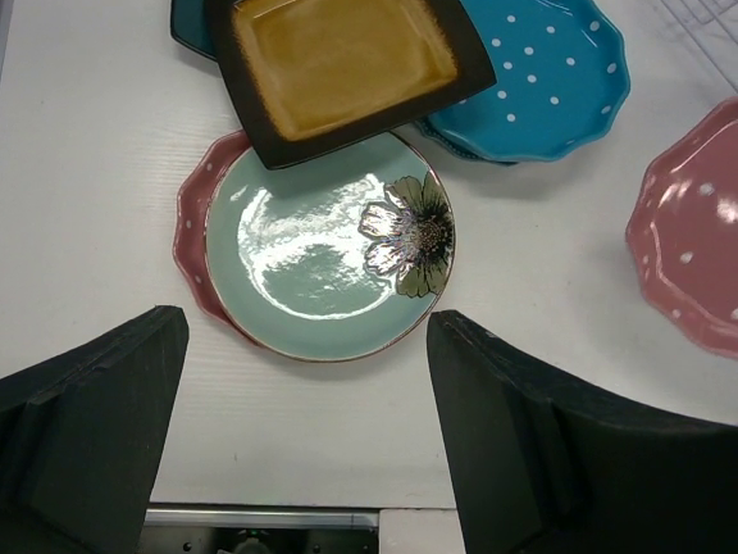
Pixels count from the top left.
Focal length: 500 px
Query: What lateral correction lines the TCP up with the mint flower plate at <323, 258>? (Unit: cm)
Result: Right by 0.4 cm
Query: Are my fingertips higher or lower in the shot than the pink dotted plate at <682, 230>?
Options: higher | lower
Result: lower
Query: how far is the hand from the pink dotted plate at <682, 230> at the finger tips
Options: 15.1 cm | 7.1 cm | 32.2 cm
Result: 32.2 cm
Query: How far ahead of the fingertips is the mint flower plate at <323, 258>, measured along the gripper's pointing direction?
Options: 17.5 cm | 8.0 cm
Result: 17.5 cm
